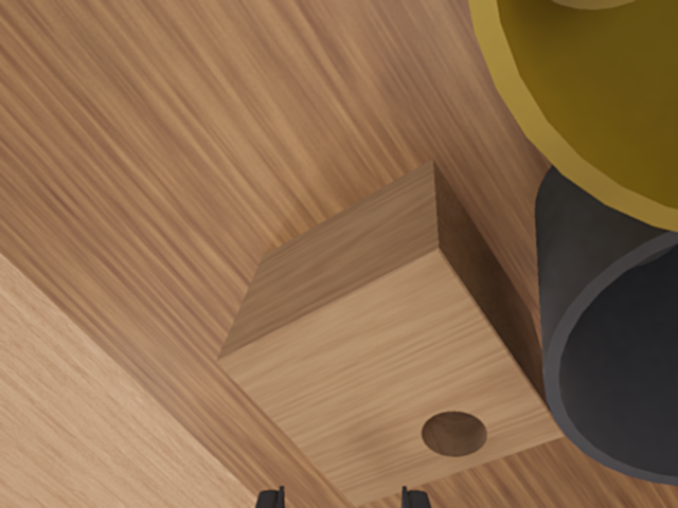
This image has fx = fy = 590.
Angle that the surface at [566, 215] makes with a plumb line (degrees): 8
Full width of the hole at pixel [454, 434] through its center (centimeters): 1.8
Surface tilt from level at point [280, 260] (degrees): 90
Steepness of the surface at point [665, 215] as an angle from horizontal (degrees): 0
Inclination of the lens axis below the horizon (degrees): 59
